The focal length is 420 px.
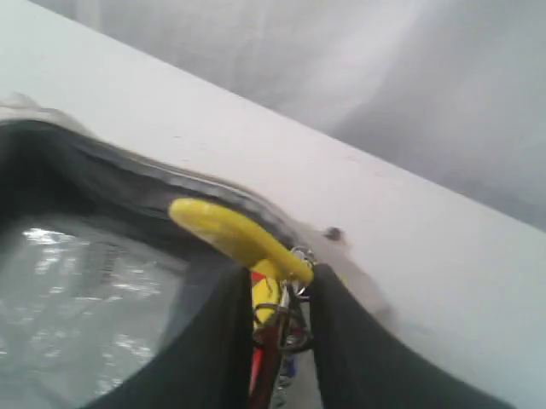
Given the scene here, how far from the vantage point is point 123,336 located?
0.368 m

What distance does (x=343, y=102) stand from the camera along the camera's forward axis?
0.739 meters

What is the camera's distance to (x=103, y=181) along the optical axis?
0.345 metres

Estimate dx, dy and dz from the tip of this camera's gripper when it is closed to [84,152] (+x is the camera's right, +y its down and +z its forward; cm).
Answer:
(-15.1, -6.1, 21.7)

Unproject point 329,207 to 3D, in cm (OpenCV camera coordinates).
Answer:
(8.3, 3.0, 61.4)

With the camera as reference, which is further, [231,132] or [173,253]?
[231,132]

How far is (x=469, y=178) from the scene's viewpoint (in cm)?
75.6

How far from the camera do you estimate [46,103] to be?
62.1cm

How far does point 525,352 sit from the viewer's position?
1.752ft

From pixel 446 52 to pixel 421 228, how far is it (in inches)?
10.16

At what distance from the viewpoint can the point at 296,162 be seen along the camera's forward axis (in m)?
0.660

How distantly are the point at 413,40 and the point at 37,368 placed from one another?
1.963 feet

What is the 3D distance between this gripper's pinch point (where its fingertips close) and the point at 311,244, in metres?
0.449

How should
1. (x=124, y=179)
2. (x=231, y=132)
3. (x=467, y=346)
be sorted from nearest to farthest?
(x=124, y=179)
(x=467, y=346)
(x=231, y=132)

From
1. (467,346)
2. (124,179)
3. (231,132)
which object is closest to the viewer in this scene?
(124,179)

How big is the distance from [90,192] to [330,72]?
0.473m

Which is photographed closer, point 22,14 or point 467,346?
point 467,346

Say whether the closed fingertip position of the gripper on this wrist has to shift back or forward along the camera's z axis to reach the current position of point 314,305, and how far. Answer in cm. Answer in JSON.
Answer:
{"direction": "back", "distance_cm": 2.5}

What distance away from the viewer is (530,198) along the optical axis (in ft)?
2.430

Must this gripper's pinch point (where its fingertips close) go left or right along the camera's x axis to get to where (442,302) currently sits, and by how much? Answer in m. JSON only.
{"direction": "right", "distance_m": 0.220}

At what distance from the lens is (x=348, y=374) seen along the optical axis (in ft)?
0.222

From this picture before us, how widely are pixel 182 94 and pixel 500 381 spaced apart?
23.85 inches

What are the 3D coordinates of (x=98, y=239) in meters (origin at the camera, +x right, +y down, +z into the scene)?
(-0.162, 0.049, 0.394)

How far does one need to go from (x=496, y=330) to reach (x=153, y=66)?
66.1 centimetres

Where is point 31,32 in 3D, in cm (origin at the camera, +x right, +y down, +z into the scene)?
(-41.2, -26.5, 72.7)

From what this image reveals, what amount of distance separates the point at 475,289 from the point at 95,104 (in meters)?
0.610
